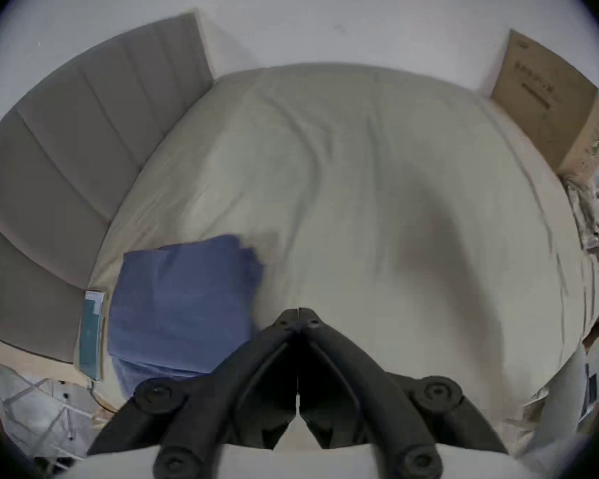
Would you say point [244, 358] lies more than 6 in from where the camera is? Reply YES or NO.
NO
Estimate the distance from the camera to point [284, 209]. Measure in inches. Just the number.
11.9
So which is further, point [407, 198] or point [361, 115]?
point [361, 115]
What is the distance between the camera and point [413, 130]? Measure in inches. Just the number.
15.2
how far away is point [400, 116] from the camera in this shot
Measure in inches. Just the number.
16.5
What's the depth of point [437, 156] in this frame? Measure in inches. Just the number.
13.5
distance point [407, 198] and point [244, 358]
Measure in inches. Just the number.
12.7
